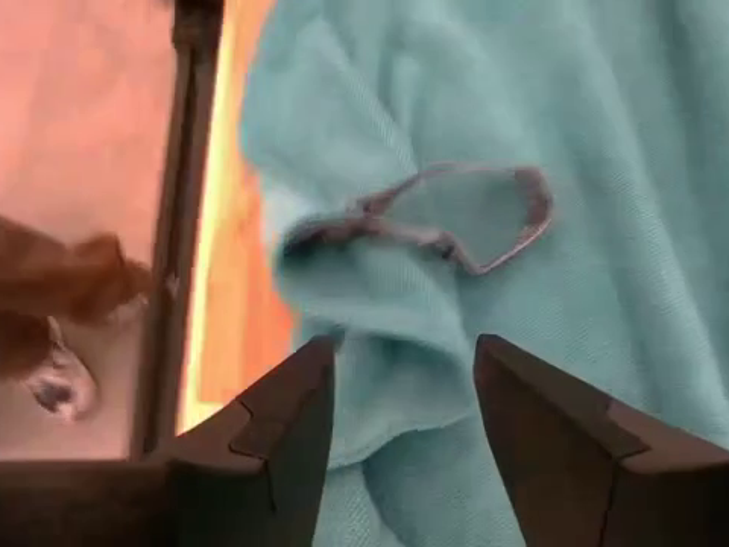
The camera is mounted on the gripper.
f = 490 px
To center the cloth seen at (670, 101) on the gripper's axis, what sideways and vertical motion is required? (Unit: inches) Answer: 4.4 inches to the right, 2.1 inches up
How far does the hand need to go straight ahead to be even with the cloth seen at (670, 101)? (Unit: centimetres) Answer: 11.0 centimetres
